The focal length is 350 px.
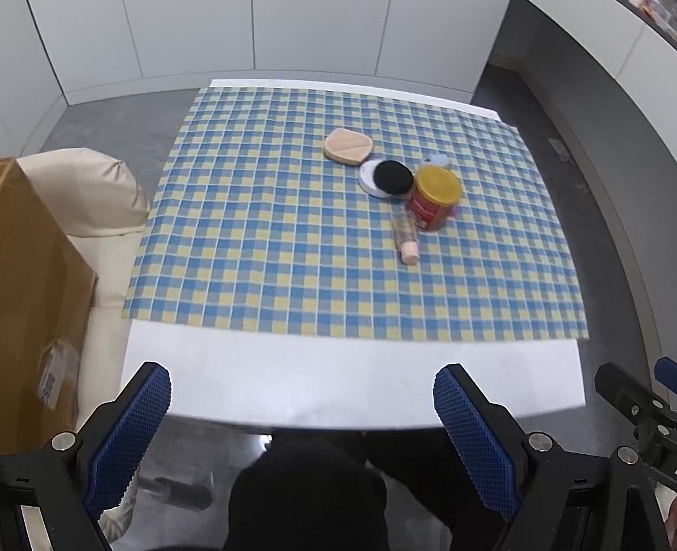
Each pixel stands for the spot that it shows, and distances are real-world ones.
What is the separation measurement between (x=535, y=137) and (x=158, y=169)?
1.555 metres

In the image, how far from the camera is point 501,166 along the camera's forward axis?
20.63 inches

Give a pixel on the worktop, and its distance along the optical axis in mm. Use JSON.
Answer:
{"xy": [350, 377], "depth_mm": 341}

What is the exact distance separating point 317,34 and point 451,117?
2.664 feet

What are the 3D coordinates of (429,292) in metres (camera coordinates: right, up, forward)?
(0.104, -0.019, 0.397)

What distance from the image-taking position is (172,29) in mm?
961

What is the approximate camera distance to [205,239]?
15.29 inches

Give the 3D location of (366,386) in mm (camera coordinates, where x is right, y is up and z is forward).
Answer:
(29, -109, 340)

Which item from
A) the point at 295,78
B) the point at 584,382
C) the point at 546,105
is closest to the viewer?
the point at 584,382

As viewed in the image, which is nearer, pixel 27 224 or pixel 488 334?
pixel 27 224

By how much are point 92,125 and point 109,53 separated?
1.020ft

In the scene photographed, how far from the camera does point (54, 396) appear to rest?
0.268 m

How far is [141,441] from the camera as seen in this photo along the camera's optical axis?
8.1 centimetres

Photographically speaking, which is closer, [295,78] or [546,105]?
[295,78]

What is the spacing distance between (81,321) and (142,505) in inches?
20.83

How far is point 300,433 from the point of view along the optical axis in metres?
0.321

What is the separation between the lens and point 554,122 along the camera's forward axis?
1.467 m

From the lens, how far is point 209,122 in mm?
483

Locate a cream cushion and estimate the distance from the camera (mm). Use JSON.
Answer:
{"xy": [96, 193], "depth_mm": 370}
